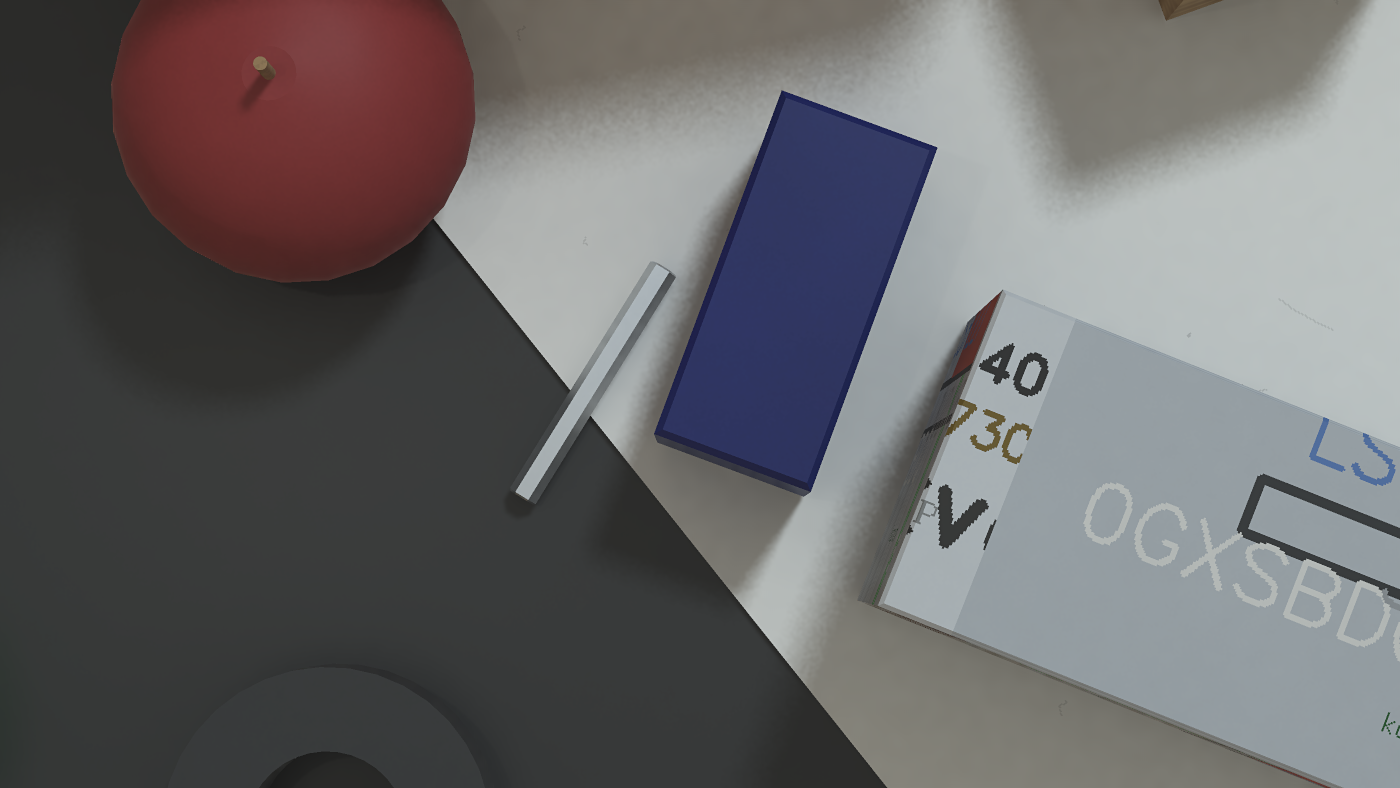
Q1. What is the distance between the camera and the block located at (x=794, y=294) (cm)? No need to be exact. Answer in a sentence.
A1. In camera coordinates, the block located at (x=794, y=294) has a depth of 53 cm.

Q2. The point at (x=139, y=671) closer than 80 cm to the lens?
A2. Yes

Q3. Say whether the point at (x=1000, y=417) is located less than 100 cm from the camera that shot this.
A3. Yes

Q4. I want to know how far the point at (x=380, y=727) is from the camera. (Unit: cm) No need to be exact. Answer in a sentence.
A4. The range from the camera to the point at (x=380, y=727) is 55 cm.

Q5. how far the block located at (x=794, y=294) from the point at (x=1073, y=364)
(Unit: cm) No need to be exact. Answer in a sentence.
A5. The 3D distance between the block located at (x=794, y=294) and the point at (x=1073, y=364) comes to 6 cm.

Q6. What's the distance to the point at (x=1173, y=619) from the camera position (cm)? No need to be exact. Answer in a sentence.
A6. The point at (x=1173, y=619) has a depth from the camera of 50 cm.

